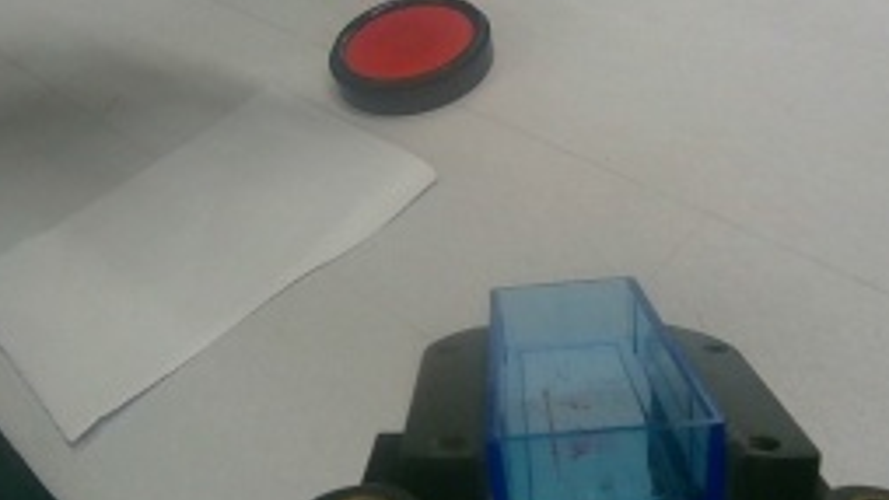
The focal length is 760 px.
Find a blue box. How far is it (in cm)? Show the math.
Position in the image: (582, 442)
Edge pixels: (492, 408), (708, 395)
Size in pixels = sqrt((708 - 492)**2 + (408 - 395)**2) = 216 px
Actual size ~ 2.4 cm
Distance from the camera = focal length * actual size / size in pixels = 760 * 2.4 / 216 = 8.4 cm
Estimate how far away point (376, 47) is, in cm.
31.9
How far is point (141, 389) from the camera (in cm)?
24.2
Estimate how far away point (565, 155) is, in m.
0.277
